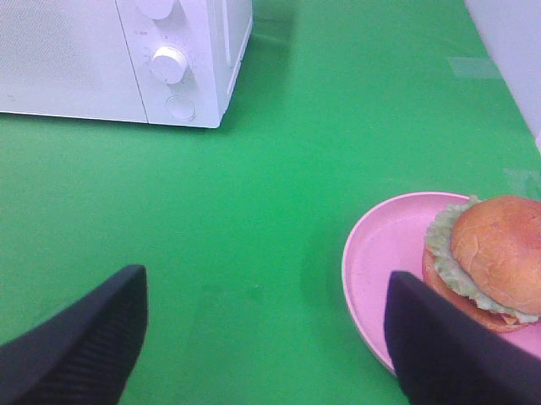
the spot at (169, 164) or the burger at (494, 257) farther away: spot at (169, 164)
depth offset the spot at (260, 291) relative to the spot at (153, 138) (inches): -5.6
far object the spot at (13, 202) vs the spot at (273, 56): spot at (273, 56)
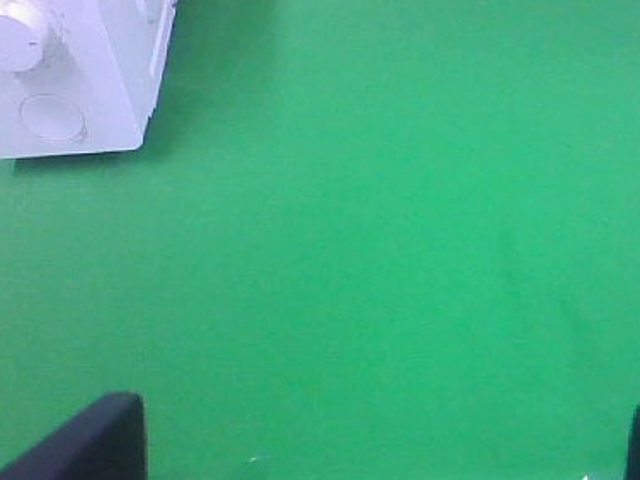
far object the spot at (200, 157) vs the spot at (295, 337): spot at (200, 157)
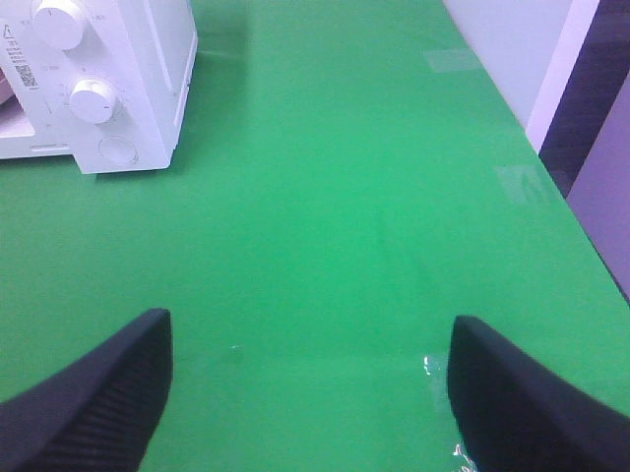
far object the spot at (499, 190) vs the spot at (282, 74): spot at (282, 74)
